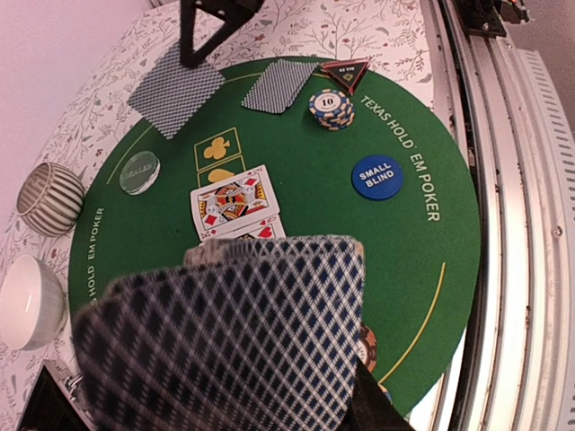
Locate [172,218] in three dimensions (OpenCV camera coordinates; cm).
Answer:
(-12.1, 0.8, 31.6)

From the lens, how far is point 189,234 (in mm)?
302

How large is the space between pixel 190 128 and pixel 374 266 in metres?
0.279

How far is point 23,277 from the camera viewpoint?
28.7cm

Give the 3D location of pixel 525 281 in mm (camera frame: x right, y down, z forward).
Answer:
(204, 60, 200)

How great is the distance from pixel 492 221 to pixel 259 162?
0.237 meters

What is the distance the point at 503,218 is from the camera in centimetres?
22.9

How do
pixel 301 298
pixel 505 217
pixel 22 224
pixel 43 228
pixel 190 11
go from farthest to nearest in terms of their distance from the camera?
1. pixel 22 224
2. pixel 43 228
3. pixel 505 217
4. pixel 190 11
5. pixel 301 298

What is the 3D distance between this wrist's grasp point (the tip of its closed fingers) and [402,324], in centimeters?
15.8

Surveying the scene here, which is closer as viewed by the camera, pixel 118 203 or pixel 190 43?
pixel 190 43

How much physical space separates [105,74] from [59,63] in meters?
0.119

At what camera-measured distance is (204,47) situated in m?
0.236

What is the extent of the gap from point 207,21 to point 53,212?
1.467 ft

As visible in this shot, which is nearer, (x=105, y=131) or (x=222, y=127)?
(x=222, y=127)

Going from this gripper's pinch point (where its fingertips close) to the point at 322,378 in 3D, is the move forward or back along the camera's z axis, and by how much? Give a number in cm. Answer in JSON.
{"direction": "back", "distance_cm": 3.2}

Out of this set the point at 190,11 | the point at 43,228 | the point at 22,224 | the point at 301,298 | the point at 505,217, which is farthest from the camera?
the point at 22,224

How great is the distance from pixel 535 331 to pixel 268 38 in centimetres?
50.1

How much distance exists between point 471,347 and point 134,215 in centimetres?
37.2

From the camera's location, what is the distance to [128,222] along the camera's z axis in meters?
0.332

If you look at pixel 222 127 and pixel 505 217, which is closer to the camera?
pixel 505 217

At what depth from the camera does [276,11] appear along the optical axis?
46.4 cm

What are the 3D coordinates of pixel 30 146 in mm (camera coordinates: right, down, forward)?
(-524, -132, 469)

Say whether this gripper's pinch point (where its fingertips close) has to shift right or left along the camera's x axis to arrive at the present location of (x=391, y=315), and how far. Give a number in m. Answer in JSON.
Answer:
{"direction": "right", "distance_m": 0.083}

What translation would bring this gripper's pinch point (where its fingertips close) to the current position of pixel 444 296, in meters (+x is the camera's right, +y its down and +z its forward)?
(0.127, 0.017, 0.123)

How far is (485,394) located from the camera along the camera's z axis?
0.572 feet

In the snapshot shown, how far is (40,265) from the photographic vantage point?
0.270 meters

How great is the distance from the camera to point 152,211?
329 millimetres
